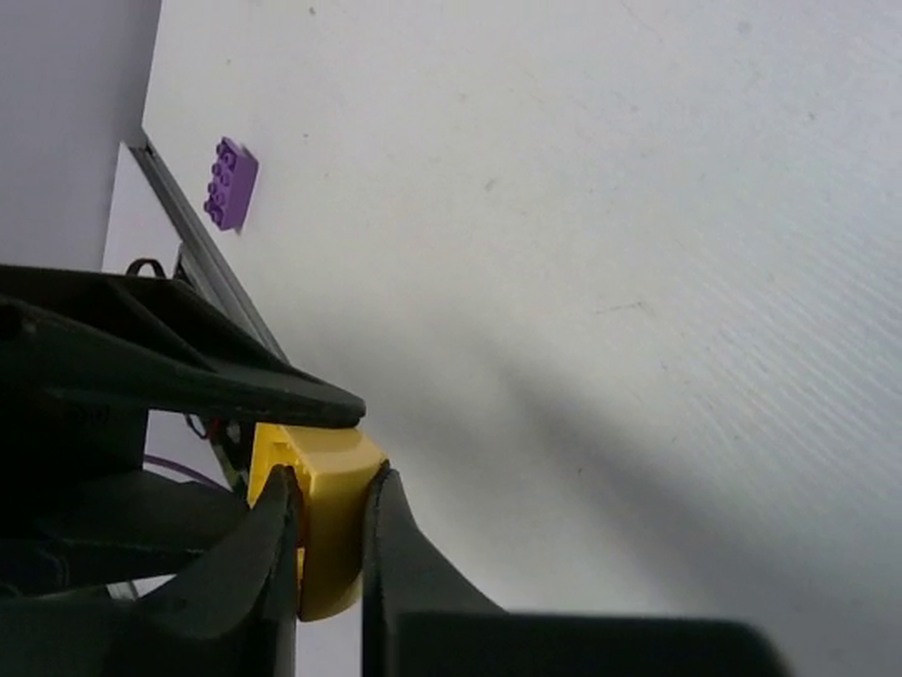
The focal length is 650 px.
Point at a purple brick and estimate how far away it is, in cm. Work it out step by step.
Position in the image: (233, 170)
Edge pixels: (219, 228), (240, 147)
Apparent size = sqrt((240 - 219)^2 + (228 - 147)^2) = 84 px
Physical size: about 6.4 cm
Depth = focal length * physical size / apparent size = 650 * 6.4 / 84 = 49.5 cm
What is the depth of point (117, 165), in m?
0.73
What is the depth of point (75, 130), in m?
0.68
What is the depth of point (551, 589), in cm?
32.2
